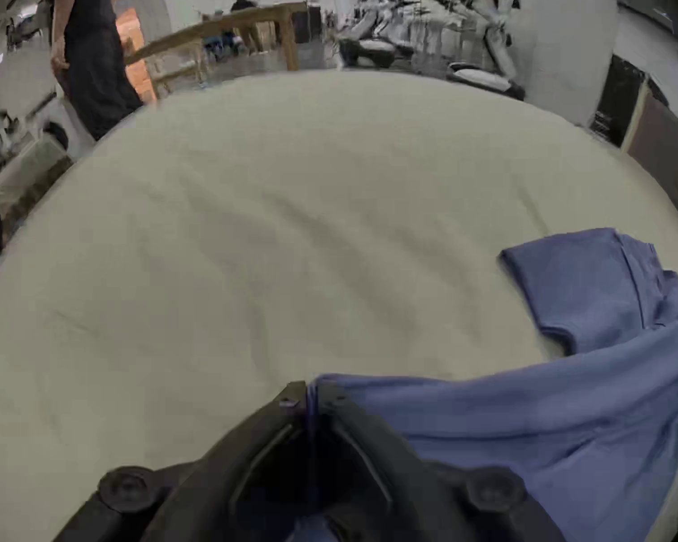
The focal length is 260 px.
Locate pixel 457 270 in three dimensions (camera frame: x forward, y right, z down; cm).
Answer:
(18.9, 9.4, 0.0)

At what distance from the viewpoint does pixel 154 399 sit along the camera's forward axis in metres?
0.13

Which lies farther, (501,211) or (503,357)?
(501,211)

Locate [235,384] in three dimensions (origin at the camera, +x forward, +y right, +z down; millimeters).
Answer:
(142, -64, 72)

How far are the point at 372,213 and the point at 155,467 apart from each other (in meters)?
0.27

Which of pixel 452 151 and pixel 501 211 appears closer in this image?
pixel 501 211

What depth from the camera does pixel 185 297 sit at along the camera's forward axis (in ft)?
0.58

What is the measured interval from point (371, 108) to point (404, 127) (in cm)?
10.0

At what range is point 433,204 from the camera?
0.802ft

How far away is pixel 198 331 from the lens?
16.2 cm

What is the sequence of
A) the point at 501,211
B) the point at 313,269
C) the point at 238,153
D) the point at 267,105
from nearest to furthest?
the point at 313,269, the point at 501,211, the point at 238,153, the point at 267,105

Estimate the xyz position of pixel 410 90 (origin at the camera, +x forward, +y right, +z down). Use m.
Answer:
(0.513, 0.188, -0.439)

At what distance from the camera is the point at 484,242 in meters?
0.21

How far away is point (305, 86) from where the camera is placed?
1.718ft

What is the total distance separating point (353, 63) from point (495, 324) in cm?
352.9

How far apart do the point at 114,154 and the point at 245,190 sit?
1.555 ft

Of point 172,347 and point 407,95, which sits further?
point 407,95

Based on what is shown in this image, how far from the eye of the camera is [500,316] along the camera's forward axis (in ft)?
0.52

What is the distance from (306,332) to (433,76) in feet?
11.75

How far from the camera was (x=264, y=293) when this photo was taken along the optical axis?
0.595 feet

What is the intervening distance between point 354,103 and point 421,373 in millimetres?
484

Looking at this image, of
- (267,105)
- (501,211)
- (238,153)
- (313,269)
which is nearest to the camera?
(313,269)

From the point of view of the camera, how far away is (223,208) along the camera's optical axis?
9.43 inches
